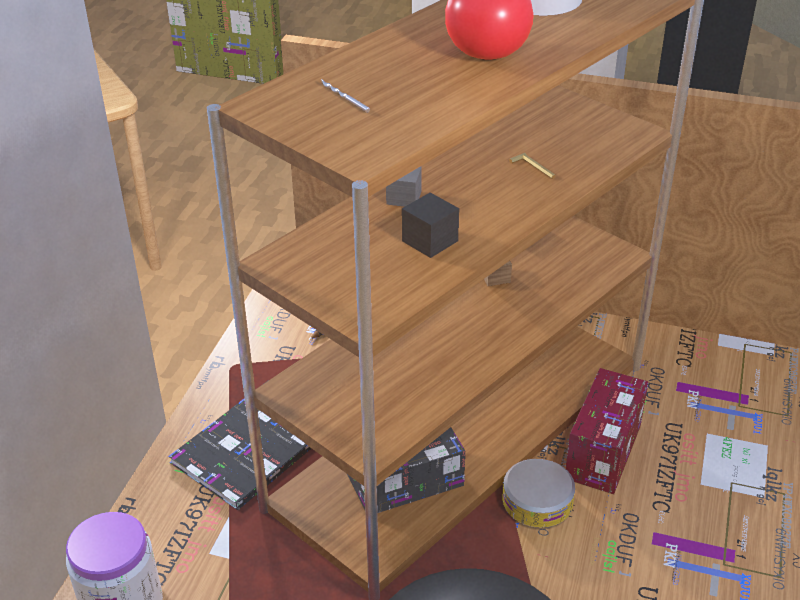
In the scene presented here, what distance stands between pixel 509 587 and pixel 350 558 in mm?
182

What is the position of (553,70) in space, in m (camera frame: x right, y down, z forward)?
(0.144, -0.216, 1.060)

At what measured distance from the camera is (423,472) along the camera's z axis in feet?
4.322

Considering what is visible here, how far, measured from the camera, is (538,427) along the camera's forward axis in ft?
4.717

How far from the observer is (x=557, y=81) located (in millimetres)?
1069

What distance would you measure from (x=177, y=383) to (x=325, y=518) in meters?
1.197

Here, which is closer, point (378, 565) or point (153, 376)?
point (378, 565)

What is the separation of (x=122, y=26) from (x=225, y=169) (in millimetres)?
2985

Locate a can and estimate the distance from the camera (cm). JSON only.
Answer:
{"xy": [538, 493], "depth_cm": 132.9}

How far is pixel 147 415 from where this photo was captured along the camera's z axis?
2.030 metres

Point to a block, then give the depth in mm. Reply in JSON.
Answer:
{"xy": [430, 224], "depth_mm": 1104}

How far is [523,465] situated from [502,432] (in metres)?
0.078

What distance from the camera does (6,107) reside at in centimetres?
145.3

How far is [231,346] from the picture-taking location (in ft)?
5.214

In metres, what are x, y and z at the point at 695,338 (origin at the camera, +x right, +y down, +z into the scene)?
(0.418, 0.055, 1.596)

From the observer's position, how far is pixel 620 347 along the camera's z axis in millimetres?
1582

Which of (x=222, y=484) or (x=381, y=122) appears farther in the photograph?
(x=222, y=484)

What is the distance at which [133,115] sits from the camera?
2499mm

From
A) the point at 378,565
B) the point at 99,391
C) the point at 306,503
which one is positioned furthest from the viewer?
the point at 99,391
